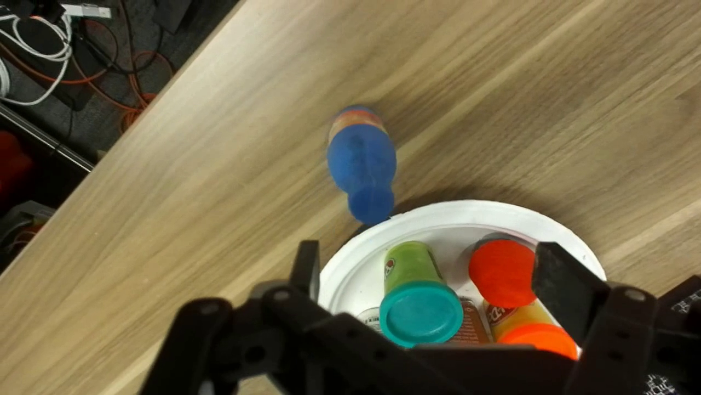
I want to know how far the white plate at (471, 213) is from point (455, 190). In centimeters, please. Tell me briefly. From the white plate at (471, 213) to point (455, 190) it is 2.2 cm.
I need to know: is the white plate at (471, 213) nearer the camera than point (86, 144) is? Yes.
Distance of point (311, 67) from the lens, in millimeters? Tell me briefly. Point (311, 67) has a depth from the camera of 230 mm.
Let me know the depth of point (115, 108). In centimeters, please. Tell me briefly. Looking through the camera, point (115, 108) is about 132.5 cm away.
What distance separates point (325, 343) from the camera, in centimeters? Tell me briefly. Looking through the camera, point (325, 343) is about 8.8 cm away.
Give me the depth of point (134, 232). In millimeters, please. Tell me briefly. The estimated depth of point (134, 232) from the camera is 281 mm.
